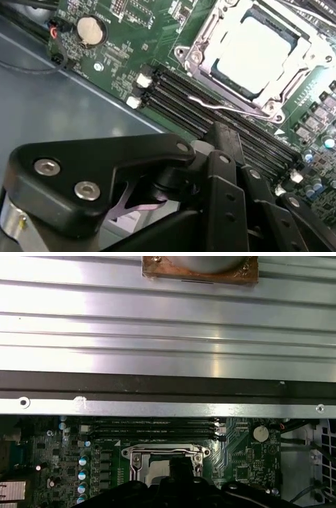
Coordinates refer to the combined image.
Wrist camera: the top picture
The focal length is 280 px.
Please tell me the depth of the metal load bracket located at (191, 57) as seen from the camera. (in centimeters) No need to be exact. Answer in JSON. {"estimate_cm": 21}
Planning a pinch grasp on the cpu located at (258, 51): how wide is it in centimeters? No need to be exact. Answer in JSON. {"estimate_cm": 4}
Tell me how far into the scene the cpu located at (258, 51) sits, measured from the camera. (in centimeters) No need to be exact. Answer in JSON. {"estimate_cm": 20}
